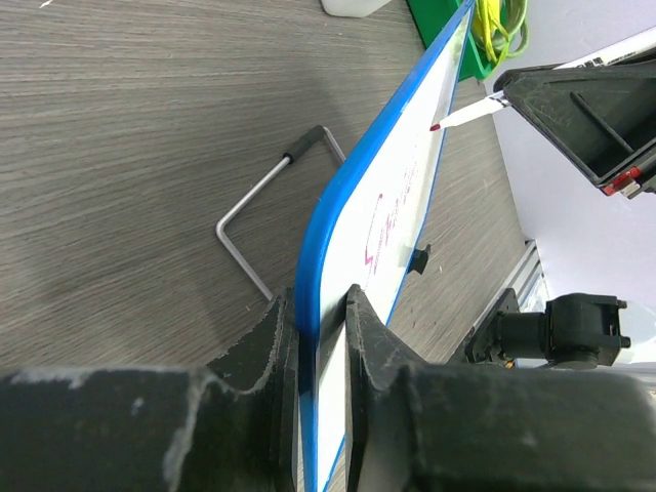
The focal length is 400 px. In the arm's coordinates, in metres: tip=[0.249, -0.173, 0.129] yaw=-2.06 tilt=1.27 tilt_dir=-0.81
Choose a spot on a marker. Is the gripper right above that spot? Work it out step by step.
Marker: pixel (488, 107)
Where the gripper would land: (171, 317)
Gap right in the image ≈ 0.111 m
Gap up in the image ≈ 0.120 m
Image right, in the arm's axes = (cos(yaw), sin(yaw)) = (cos(-2.06), sin(-2.06)) = (-0.470, -0.883)
Image up, in the arm's axes = (-sin(yaw), cos(yaw)) = (0.883, -0.470)
Move = gap right × image right + gap up × image up = 0.111 × (-0.470, -0.883) + 0.120 × (0.883, -0.470) = (0.054, -0.154) m
Goal = tip + move = (0.249, -0.173) + (0.054, -0.154) = (0.303, -0.327) m
Length of the move = √(0.054² + (-0.154)²) = 0.163 m
Lined up (within 0.02 m)? 0.163 ≥ 0.02, so no
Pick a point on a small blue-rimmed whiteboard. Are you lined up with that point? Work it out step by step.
Small blue-rimmed whiteboard: pixel (365, 226)
Where the gripper would land: (171, 317)
Gap right in the image ≈ -0.002 m
Gap up in the image ≈ 0.023 m
Image right, in the arm's axes = (cos(yaw), sin(yaw)) = (cos(-2.06), sin(-2.06)) = (-0.470, -0.883)
Image up, in the arm's axes = (-sin(yaw), cos(yaw)) = (0.883, -0.470)
Move = gap right × image right + gap up × image up = -0.002 × (-0.470, -0.883) + 0.023 × (0.883, -0.470) = (0.021, -0.009) m
Goal = tip + move = (0.249, -0.173) + (0.021, -0.009) = (0.270, -0.182) m
Length of the move = √(0.021² + (-0.009)²) = 0.023 m
Lined up (within 0.02 m)? 0.023 ≥ 0.02, so no
